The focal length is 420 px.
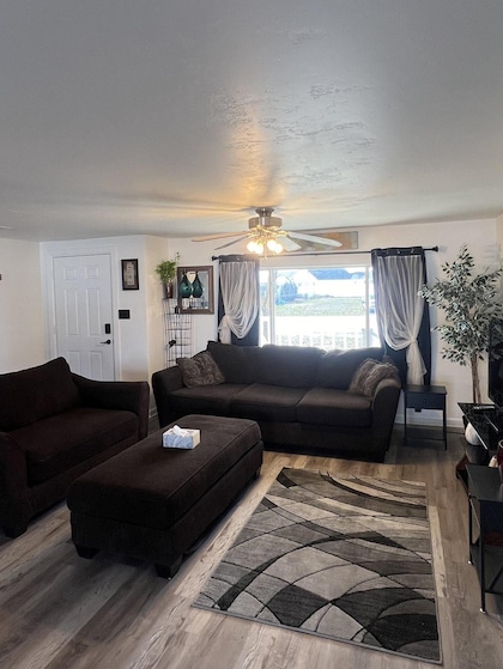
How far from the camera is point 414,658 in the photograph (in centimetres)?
189

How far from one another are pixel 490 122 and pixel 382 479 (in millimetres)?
2830

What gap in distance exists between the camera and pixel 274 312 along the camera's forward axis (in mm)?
5278

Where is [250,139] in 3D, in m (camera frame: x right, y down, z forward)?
(0.00, -0.87, 1.77)

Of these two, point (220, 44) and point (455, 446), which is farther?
point (455, 446)

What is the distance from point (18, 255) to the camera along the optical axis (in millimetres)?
5441

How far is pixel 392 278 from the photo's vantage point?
4.58m

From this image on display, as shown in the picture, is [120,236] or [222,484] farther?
[120,236]

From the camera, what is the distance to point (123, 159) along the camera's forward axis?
6.76 ft

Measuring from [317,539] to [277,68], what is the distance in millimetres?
2633

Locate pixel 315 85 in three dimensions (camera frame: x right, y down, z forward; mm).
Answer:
(212, -824, 1291)

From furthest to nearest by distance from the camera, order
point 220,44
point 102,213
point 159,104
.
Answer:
point 102,213 → point 159,104 → point 220,44

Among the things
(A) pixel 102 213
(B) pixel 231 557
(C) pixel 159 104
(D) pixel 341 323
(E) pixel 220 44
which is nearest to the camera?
(E) pixel 220 44

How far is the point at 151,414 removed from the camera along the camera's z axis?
5.46m

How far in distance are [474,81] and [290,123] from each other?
669 millimetres

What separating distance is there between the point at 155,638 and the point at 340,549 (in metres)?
1.15

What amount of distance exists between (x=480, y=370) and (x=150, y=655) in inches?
157

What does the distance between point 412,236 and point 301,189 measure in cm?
234

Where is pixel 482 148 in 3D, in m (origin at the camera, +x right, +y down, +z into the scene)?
(1.16, -0.94, 1.95)

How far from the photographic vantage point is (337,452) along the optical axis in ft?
13.5

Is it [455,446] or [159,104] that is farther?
[455,446]

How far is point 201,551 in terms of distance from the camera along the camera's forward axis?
106 inches

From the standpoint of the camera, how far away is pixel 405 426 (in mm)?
4250
